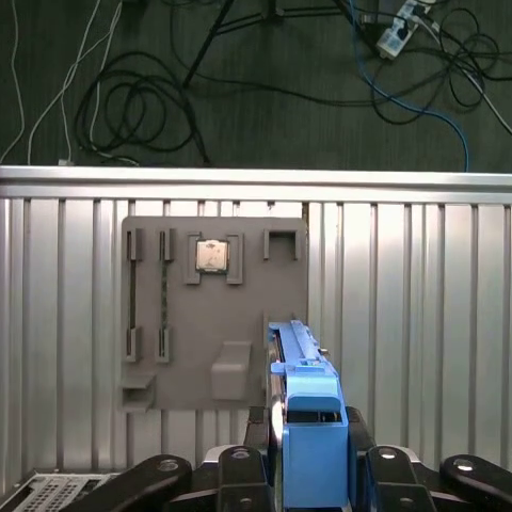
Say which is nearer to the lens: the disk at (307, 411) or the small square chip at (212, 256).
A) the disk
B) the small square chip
A) the disk
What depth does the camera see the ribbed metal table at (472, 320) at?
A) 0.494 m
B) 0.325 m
A) 0.494 m
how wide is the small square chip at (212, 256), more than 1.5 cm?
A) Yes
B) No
A) Yes
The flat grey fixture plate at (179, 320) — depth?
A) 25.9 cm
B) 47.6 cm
B) 47.6 cm
